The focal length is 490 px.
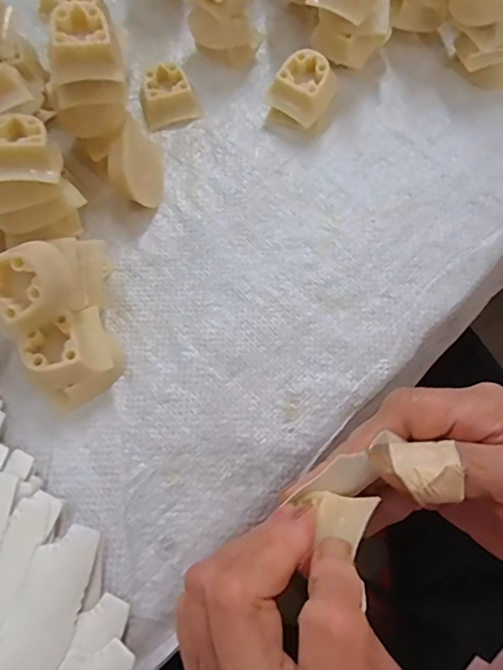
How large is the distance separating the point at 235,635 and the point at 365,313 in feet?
0.640

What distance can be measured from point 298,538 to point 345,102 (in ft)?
0.972

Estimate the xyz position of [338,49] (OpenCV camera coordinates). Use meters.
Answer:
(0.060, -0.197, 0.340)

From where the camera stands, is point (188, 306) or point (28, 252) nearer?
point (28, 252)

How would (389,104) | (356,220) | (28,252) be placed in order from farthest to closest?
(389,104), (356,220), (28,252)

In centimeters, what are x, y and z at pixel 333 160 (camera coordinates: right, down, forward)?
(5.6, -11.9, 33.3)

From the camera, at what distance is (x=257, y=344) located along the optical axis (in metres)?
0.284

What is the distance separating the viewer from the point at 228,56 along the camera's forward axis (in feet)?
1.191

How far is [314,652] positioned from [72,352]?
0.580 ft

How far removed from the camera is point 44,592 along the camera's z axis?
0.740ft

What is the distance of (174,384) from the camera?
0.275 meters

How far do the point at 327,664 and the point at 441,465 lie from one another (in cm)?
7.8

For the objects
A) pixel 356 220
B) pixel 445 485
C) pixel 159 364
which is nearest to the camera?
pixel 445 485

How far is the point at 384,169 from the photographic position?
0.329 m

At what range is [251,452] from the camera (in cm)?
26.2

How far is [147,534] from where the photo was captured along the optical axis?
0.809 ft

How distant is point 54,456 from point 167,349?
8.3cm

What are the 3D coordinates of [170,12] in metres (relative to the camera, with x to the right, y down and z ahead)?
(-0.062, -0.247, 0.375)

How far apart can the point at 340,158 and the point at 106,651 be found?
1.019 ft

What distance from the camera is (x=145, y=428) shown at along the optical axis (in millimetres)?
265

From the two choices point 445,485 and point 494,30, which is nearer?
point 445,485

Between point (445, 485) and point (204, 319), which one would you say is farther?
point (204, 319)

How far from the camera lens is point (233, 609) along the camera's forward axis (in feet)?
0.474
